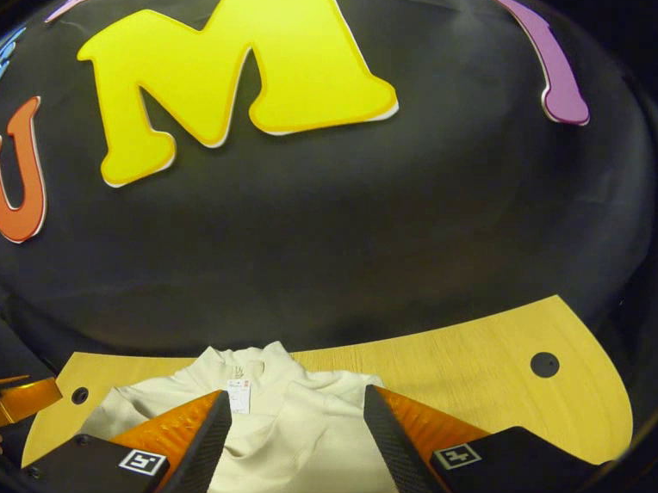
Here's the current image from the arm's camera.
### Estimate the distance from the camera to the spot at (438, 400).
[A] 4.1 cm
[B] 29.5 cm
[C] 15.3 cm
[D] 7.9 cm
B

### How do the spot at (107, 193) and the spot at (241, 383) compare, which is closer to the camera?
[A] the spot at (241, 383)
[B] the spot at (107, 193)
B

### Is the distance from the camera to the spot at (462, 294) smaller than the distance from the camera to the spot at (350, 195)?
[A] Yes
[B] No
B

### Where along the depth axis is the spot at (465, 356), counting from the camera?
[A] 18.8 cm
[B] 9.9 cm
[C] 35.7 cm
C

### Can you estimate how far the spot at (350, 195) is from the spot at (107, 193)?
[A] 15.4 cm
[B] 32.8 cm
B

### Distance between the spot at (462, 294) and the spot at (438, 400) please
[A] 28.7 cm
[B] 20.0 cm
B

### So how far is the spot at (465, 356) from the spot at (401, 181)?
[A] 57.1 cm
[B] 30.4 cm
B

### At what distance from the camera does the spot at (401, 181) appear?
[A] 32.2 cm
[B] 18.3 cm
A

